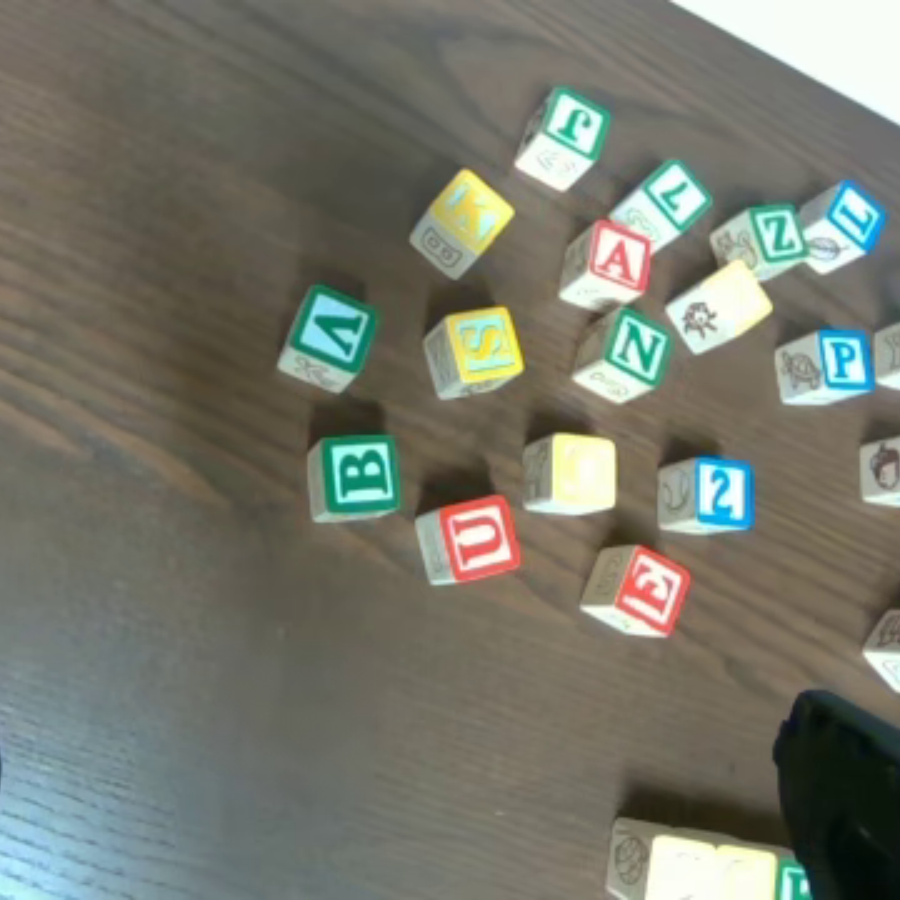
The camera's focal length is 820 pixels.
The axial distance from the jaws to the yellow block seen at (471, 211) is 29.4 cm.
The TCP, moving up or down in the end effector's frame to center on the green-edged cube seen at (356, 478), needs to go 7.8 cm down.
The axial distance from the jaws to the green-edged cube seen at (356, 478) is 21.0 cm.
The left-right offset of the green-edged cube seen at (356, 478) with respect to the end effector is 0.9 cm to the left.
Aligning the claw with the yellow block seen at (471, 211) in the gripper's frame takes 3.9 cm to the right and 1.0 cm up.
